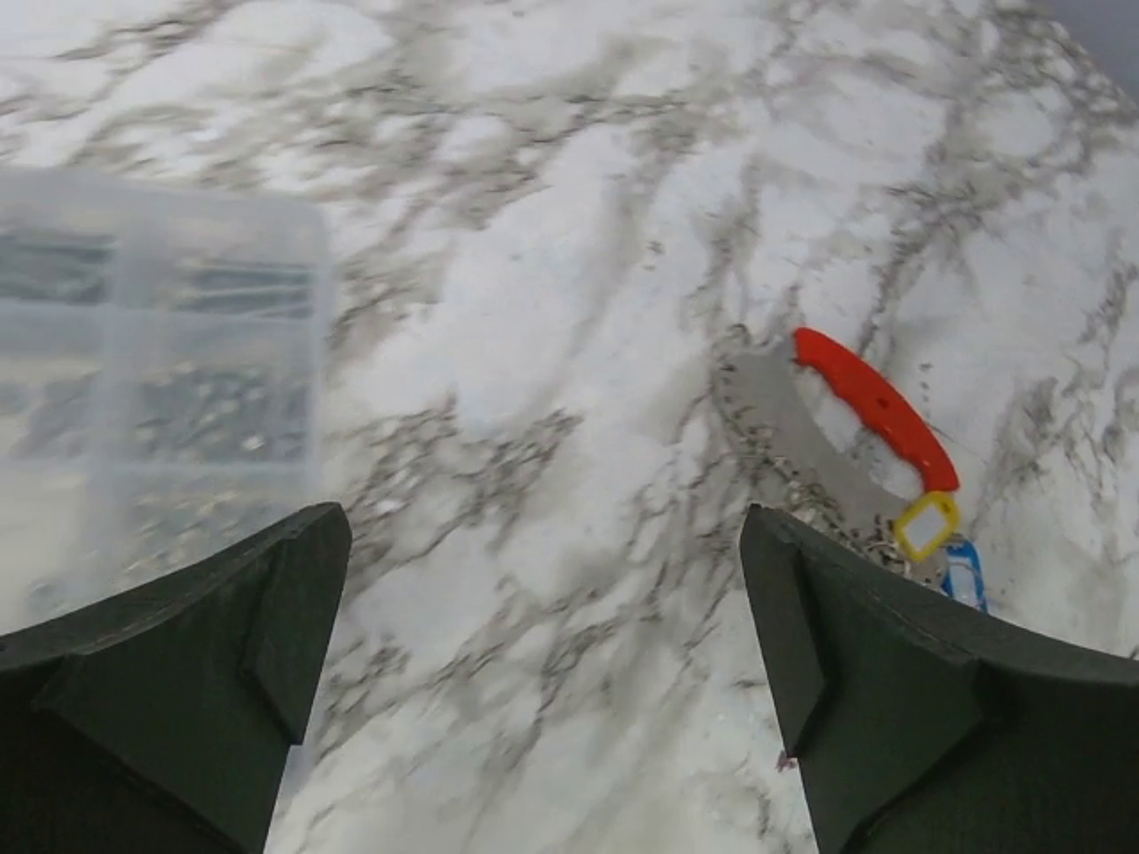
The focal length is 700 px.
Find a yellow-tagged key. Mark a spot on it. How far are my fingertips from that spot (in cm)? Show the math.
Where the fingertips would meet: at (543, 524), depth ≈ 14.9 cm
Yellow-tagged key: at (931, 520), depth ≈ 35.2 cm
Ahead = object depth - fingertip depth = 35.2 - 14.9 = 20.3 cm
Right of the fingertips ≈ 18.7 cm
Down from the fingertips ≈ 2.4 cm
Total distance = sqrt(ahead^2 + right^2 + down^2) = sqrt(20.3^2 + 18.7^2 + 2.4^2) = 27.7 cm
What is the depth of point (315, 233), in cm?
29.9
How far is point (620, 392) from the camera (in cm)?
32.2
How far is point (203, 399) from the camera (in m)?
0.256
